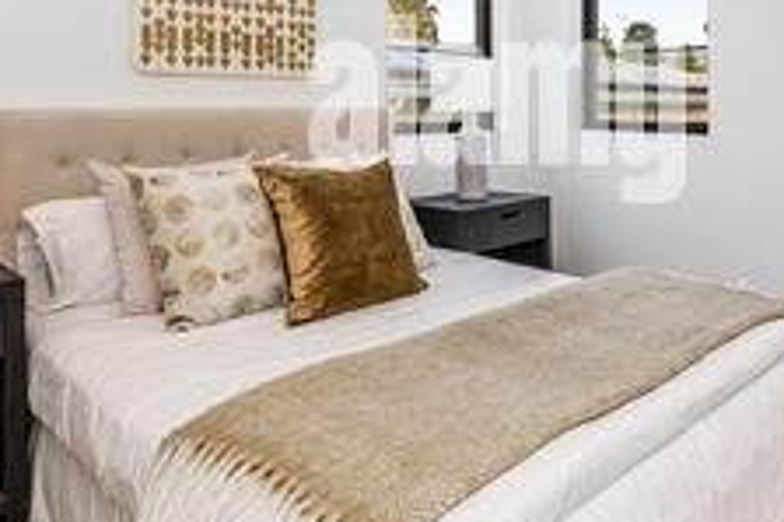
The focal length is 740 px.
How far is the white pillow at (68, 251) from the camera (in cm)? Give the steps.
Opposite edges: (68, 198), (68, 308)
Actual size ≈ 31.9 cm
Size in the image = 308 − 198 = 110 px
Distance from the camera = focal length × actual size ÷ size in the image = 740 × 31.9 ÷ 110 = 214.6 cm
